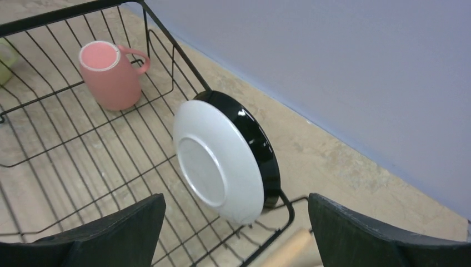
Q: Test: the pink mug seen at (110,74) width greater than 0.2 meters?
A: nope
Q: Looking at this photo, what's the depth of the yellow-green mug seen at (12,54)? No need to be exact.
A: I'd estimate 0.41 meters.
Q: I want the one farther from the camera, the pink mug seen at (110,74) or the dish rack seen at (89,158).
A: The dish rack is further.
